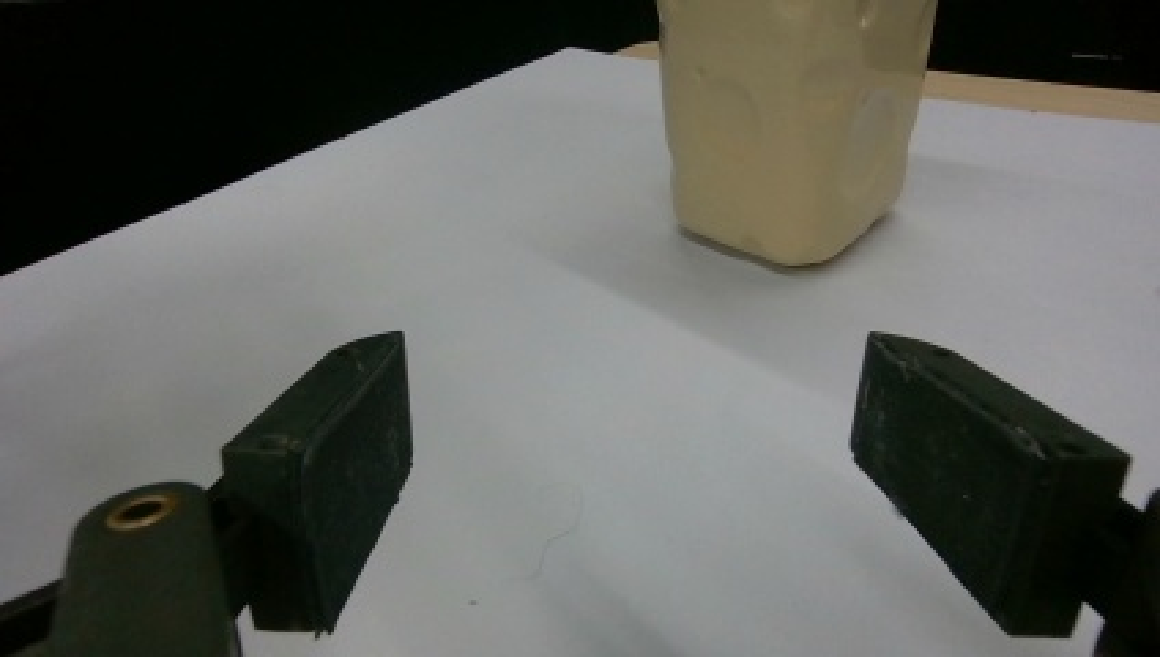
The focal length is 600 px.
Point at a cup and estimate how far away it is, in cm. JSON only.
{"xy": [786, 124], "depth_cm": 20.3}
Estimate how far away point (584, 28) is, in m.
0.81
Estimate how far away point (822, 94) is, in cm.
19.3
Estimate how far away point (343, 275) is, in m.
0.31
